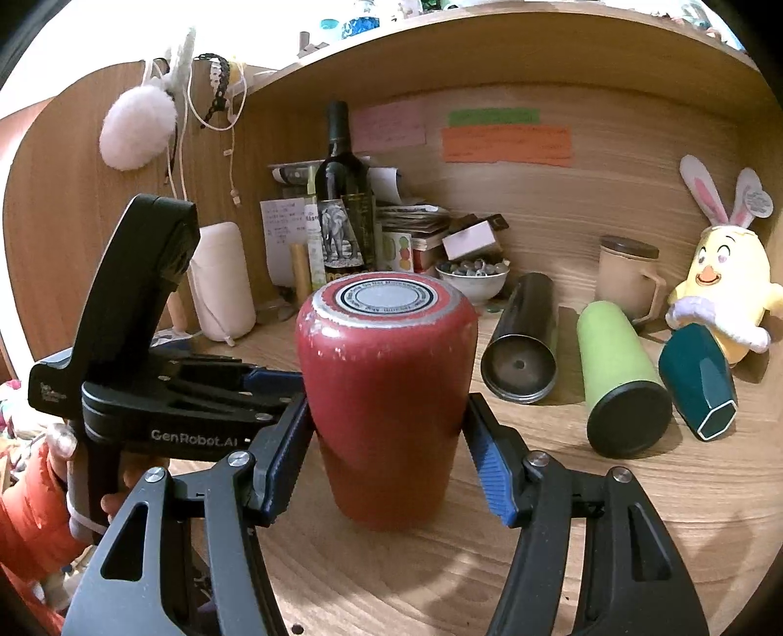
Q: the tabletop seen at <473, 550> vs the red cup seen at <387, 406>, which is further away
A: The tabletop.
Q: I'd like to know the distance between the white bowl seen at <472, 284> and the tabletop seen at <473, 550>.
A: 12.7 inches.
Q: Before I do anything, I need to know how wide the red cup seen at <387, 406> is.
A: 2.2 inches.
